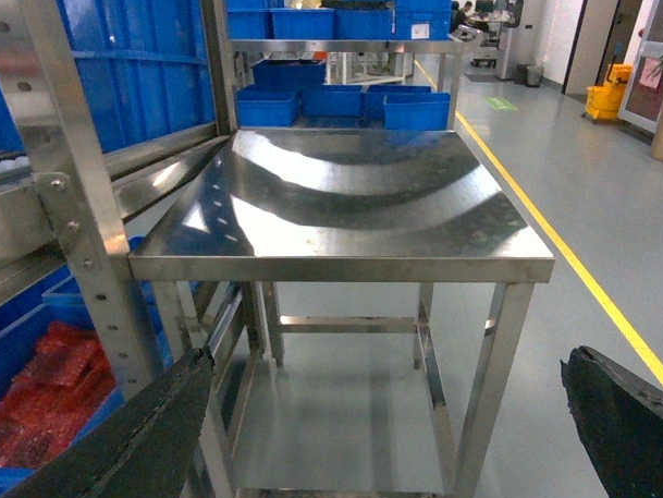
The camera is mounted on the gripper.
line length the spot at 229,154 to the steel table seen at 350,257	49.8cm
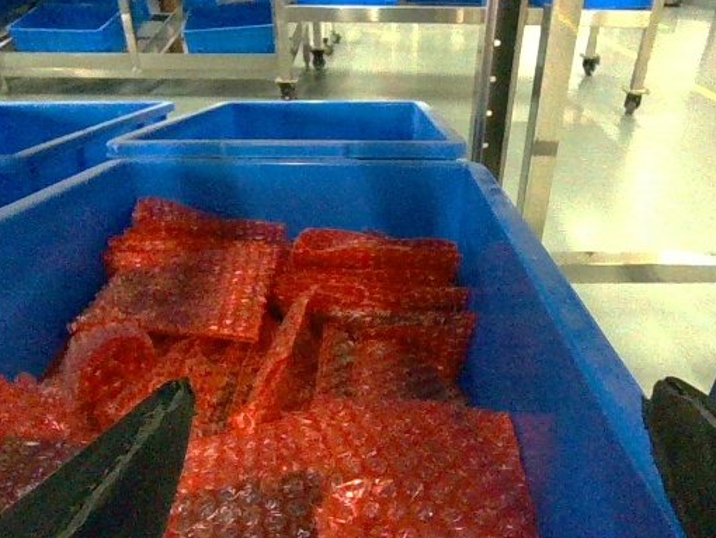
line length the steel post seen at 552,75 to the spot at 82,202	58.6cm
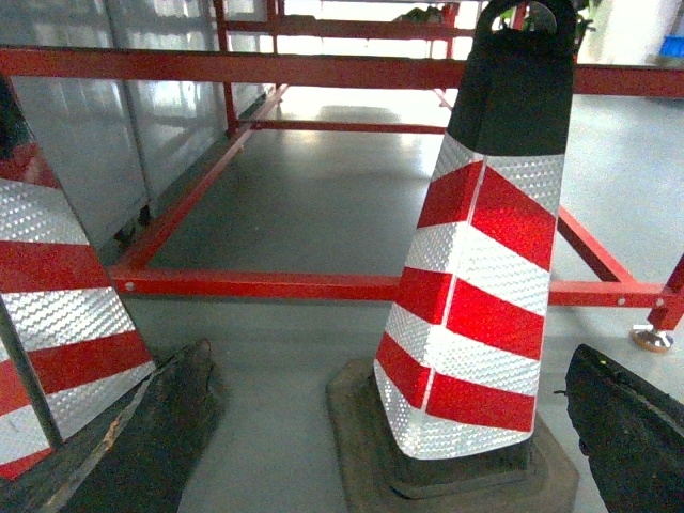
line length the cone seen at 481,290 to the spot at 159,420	45.5cm
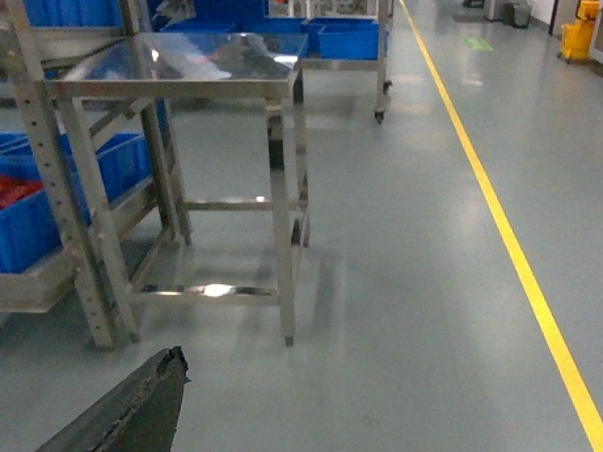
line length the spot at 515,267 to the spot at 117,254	135.4cm
